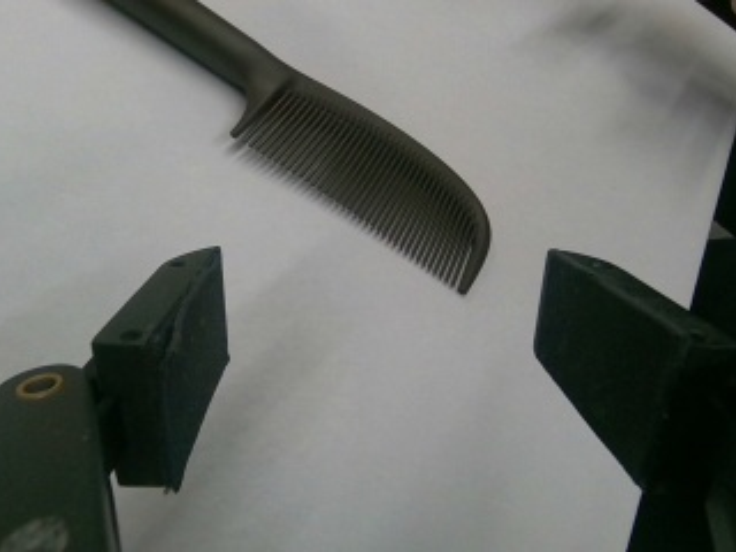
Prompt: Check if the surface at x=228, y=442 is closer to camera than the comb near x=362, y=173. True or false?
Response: true

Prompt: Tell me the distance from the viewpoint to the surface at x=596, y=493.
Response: It's 172 mm away.

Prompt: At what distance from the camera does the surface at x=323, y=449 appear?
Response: 142 mm from the camera.

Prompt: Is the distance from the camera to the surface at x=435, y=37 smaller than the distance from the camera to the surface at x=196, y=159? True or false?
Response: false

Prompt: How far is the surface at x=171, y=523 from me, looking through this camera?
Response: It's 118 mm away.

